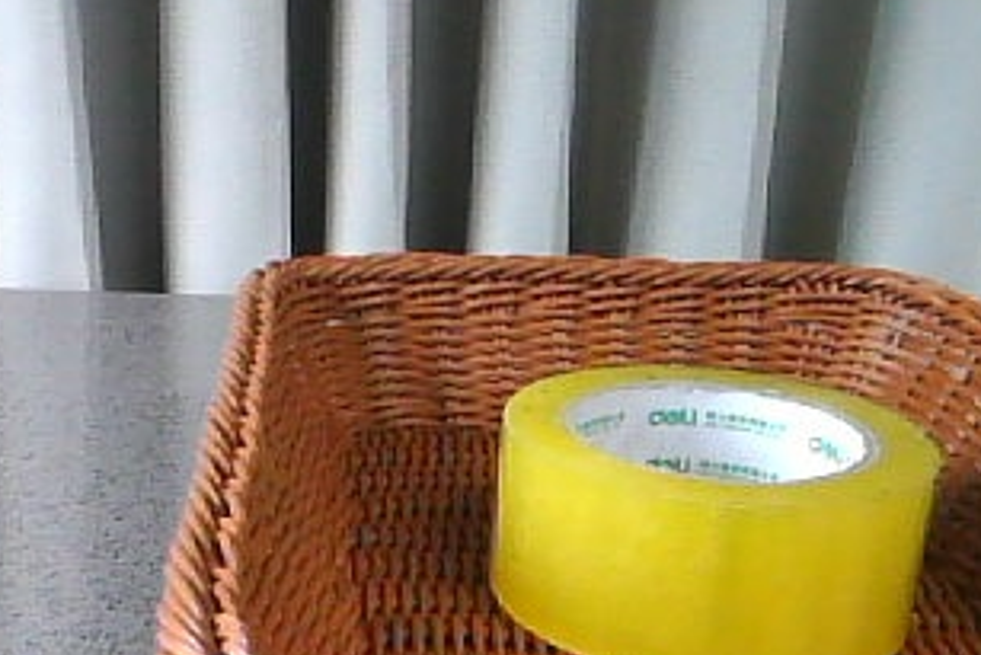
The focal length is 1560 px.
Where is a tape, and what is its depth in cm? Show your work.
Position in the image: (704, 525)
Opposite edges: (497, 503), (922, 550)
Size in pixels = √((922 − 497)² + (550 − 503)²) = 428 px
Real size ≈ 10.6 cm
Depth = focal length × real size ÷ size in pixels = 1560 × 10.6 ÷ 428 = 38.6 cm
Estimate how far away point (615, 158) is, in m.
0.769
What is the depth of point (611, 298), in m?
0.554
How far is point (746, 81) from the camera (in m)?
0.730
